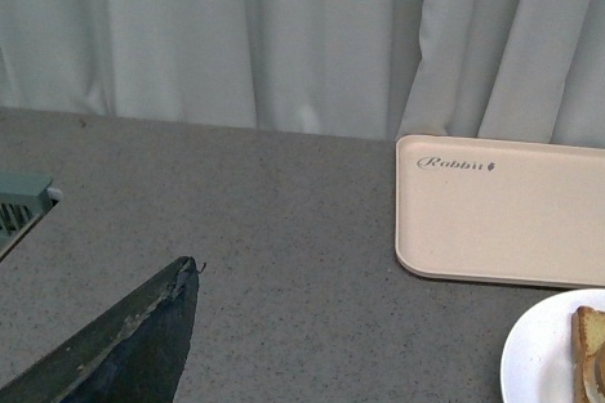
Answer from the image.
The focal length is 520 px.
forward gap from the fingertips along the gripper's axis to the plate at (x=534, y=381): 6.9 inches.
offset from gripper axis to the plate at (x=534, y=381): Right: 4.7 inches; down: 9.7 inches.
